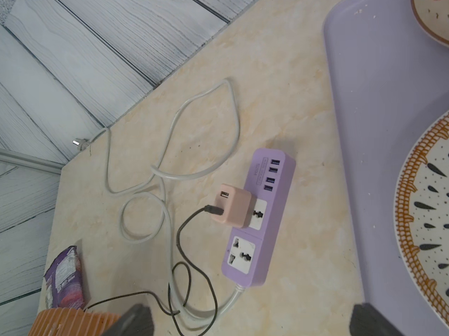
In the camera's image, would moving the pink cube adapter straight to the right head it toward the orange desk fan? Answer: no
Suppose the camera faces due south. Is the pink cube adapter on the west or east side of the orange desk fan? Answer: west
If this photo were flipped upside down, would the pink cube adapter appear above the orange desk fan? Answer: no
